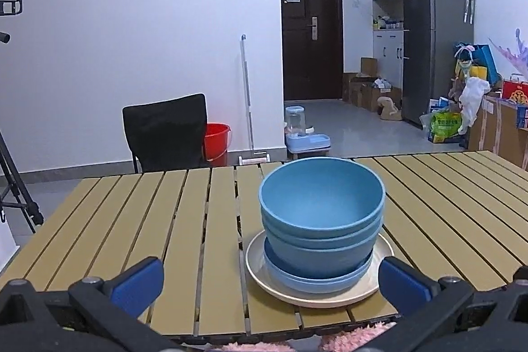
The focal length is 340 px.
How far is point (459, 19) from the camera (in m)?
2.52
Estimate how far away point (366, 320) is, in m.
0.35
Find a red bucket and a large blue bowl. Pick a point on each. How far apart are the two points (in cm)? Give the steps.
Red bucket: pixel (217, 135), depth ≈ 187.3 cm
Large blue bowl: pixel (317, 263), depth ≈ 35.5 cm
Offset in the image plane ≈ 49.7 cm
Depth offset = 187.3 − 35.5 = 151.8 cm
Distance = √(offset in the image plane² + depth offset²) = √(49.7² + 151.8²) = 159.7 cm
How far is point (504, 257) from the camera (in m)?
0.42
